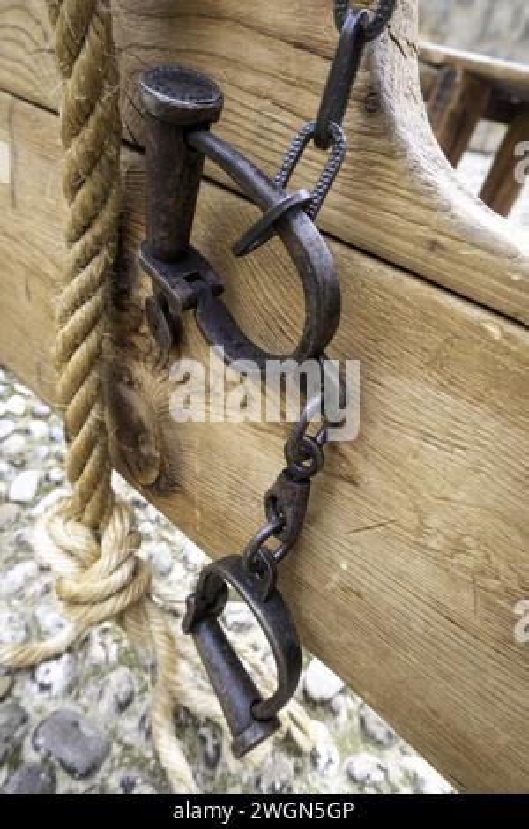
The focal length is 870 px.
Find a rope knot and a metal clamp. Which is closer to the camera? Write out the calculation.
Rope knot: pixel (92, 563), depth ~ 47.8 cm
Metal clamp: pixel (175, 221), depth ~ 35.3 cm
Comparison: 35.3 < 47.8
Answer: metal clamp
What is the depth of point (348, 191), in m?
0.333
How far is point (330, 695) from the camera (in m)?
0.664
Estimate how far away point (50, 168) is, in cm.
43.8
